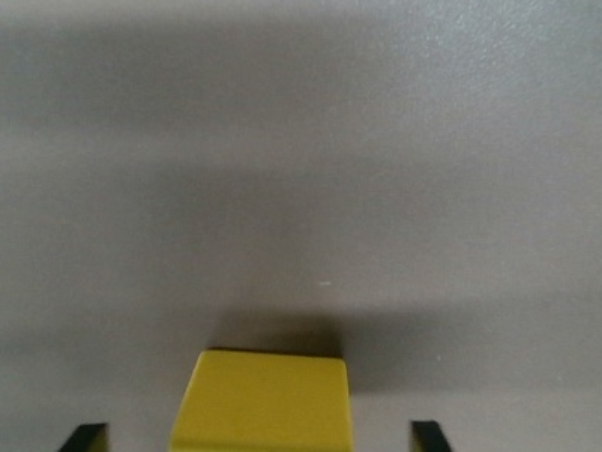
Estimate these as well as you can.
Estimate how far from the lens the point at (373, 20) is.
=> It's about 16.2 centimeters away.
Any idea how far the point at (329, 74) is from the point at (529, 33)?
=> Around 5.7 centimeters, point to point.
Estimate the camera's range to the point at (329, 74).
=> That's 16.6 centimeters.
